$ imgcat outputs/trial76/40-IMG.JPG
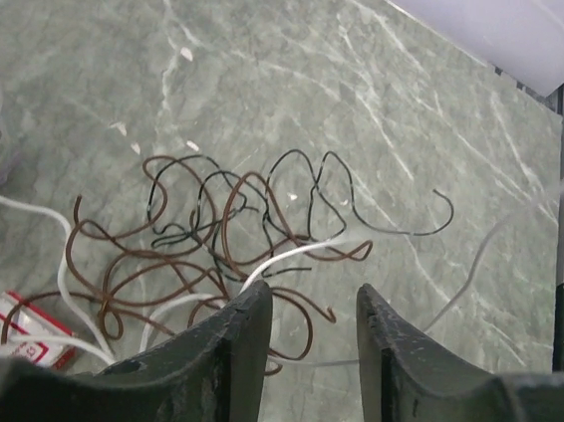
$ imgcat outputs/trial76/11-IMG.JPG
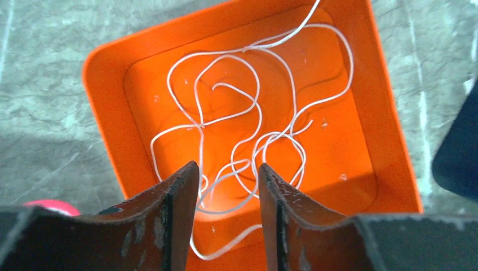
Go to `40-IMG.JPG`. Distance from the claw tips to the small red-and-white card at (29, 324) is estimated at 4.7 inches.
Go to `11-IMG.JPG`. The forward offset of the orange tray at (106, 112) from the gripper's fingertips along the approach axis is 1.4 inches.
